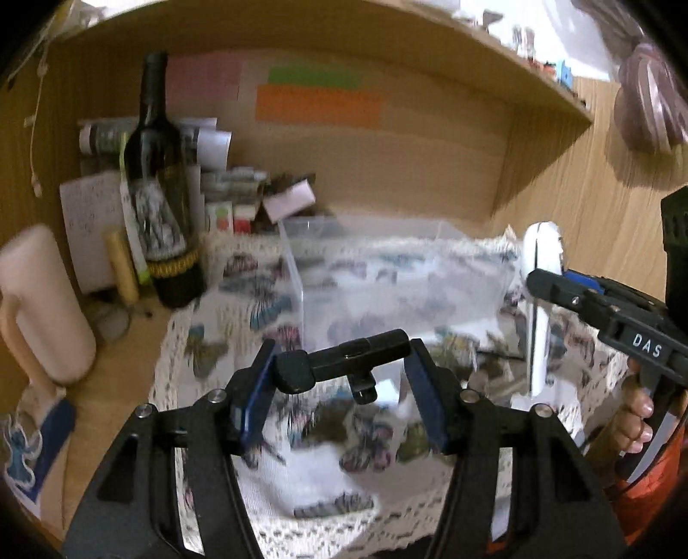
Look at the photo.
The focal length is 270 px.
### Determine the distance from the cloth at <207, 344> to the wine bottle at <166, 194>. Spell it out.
one hundred fifty-four millimetres

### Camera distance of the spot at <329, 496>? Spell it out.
one hundred thirty-one millimetres

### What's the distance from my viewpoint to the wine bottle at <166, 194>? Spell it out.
two hundred seven millimetres

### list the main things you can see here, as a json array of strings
["dark wine bottle", "clear plastic box", "butterfly-patterned cloth", "pale pink pitcher", "wooden shelf", "black gripper", "white upright object", "hand"]

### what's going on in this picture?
a black gripper reaches toward a wooden desk covered with a butterfly-print cloth, with a clear plastic box and a dark bottle on it, while a hand at the right holds another black gripper by a white upright object.

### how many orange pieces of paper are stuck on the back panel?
just one

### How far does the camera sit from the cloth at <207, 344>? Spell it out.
two hundred twenty-nine millimetres

